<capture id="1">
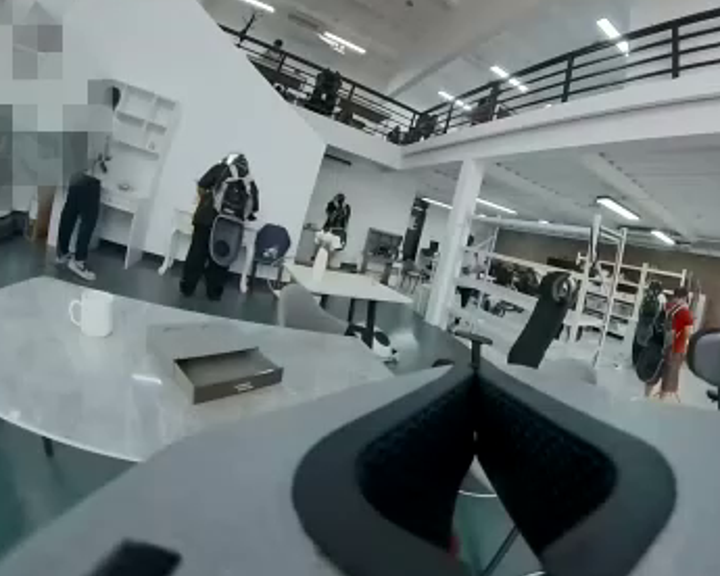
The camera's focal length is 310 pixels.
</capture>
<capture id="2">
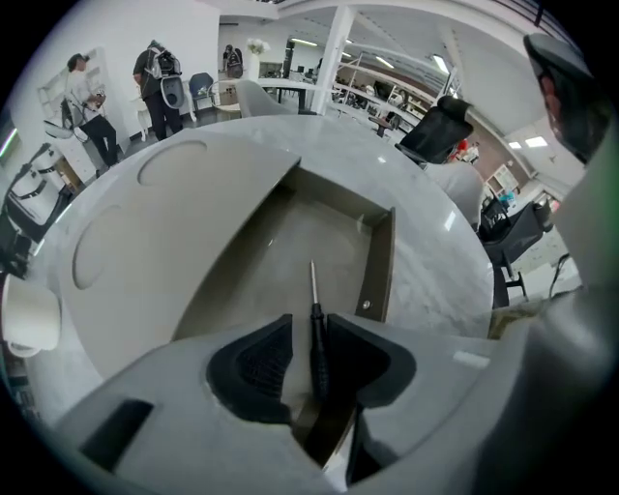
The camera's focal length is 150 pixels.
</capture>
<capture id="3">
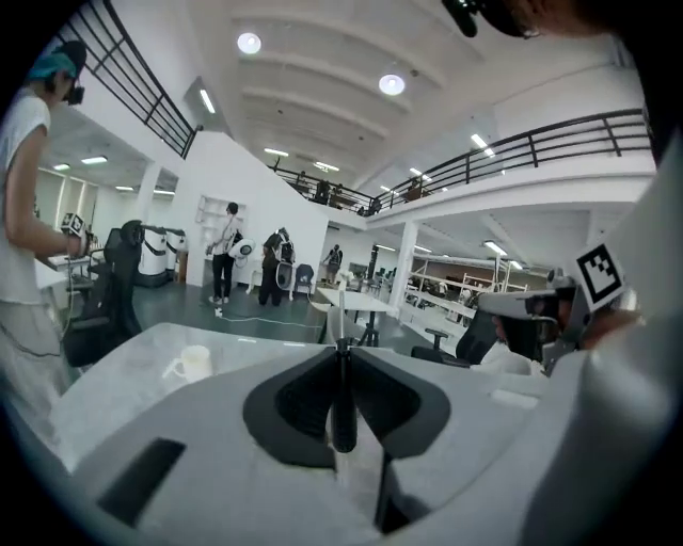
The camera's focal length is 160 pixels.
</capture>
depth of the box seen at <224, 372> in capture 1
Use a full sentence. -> Seen from the camera, the box seen at <224, 372> in capture 1 lies at a depth of 78 cm.
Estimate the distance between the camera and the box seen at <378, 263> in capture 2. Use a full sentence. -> The estimated depth of the box seen at <378, 263> in capture 2 from the camera is 12 cm.
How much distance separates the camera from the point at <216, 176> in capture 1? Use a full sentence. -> The point at <216, 176> in capture 1 lies at roughly 299 cm from the camera.
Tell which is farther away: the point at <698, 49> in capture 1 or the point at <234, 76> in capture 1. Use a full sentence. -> Of the point at <698, 49> in capture 1 and the point at <234, 76> in capture 1, the one with the larger depth is the point at <234, 76> in capture 1.
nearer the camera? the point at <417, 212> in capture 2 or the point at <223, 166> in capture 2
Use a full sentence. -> Between the point at <417, 212> in capture 2 and the point at <223, 166> in capture 2, the one closer to the camera is the point at <223, 166> in capture 2.
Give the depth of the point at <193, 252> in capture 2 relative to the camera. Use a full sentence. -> The distance from the camera to the point at <193, 252> in capture 2 is 7 cm.
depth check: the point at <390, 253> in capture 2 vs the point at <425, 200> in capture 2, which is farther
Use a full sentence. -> As for the point at <390, 253> in capture 2 and the point at <425, 200> in capture 2, the farther away is the point at <425, 200> in capture 2.
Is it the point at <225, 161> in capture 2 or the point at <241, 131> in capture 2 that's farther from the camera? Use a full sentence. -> Between the point at <225, 161> in capture 2 and the point at <241, 131> in capture 2, the more distant from the lens is the point at <241, 131> in capture 2.
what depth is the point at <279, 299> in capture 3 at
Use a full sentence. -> In camera coordinates, the point at <279, 299> in capture 3 has a depth of 291 cm.
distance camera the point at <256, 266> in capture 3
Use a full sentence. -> The point at <256, 266> in capture 3 lies at roughly 342 cm from the camera.
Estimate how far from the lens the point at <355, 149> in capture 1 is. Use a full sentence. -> The distance between the lens and the point at <355, 149> in capture 1 is 568 cm.
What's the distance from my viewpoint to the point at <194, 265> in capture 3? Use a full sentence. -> The camera sees the point at <194, 265> in capture 3 at a depth of 270 cm.
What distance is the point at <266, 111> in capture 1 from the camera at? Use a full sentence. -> The point at <266, 111> in capture 1 appears at a camera distance of 376 cm.
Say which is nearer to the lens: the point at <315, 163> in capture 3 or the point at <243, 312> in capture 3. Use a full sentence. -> Of the point at <315, 163> in capture 3 and the point at <243, 312> in capture 3, the one in front from the camera's view is the point at <243, 312> in capture 3.
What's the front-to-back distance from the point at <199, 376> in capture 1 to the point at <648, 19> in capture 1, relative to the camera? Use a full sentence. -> Behind the point at <199, 376> in capture 1, at a greater camera distance, sits the point at <648, 19> in capture 1, by 85 cm.
